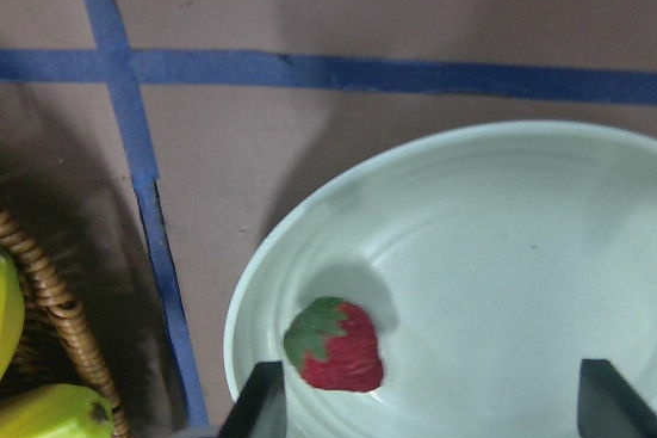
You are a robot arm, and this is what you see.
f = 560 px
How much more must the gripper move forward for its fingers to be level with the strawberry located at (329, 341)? About 3.6 cm.
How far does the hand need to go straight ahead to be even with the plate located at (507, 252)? About 3.7 cm.
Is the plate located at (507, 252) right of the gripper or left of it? Right.
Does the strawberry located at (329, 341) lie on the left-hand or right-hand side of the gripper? Left.
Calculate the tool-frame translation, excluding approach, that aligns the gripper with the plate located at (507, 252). Right by 2.7 cm and up by 2.8 cm.
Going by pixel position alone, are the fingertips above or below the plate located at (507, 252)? Below.
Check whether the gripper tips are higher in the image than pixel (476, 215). No.
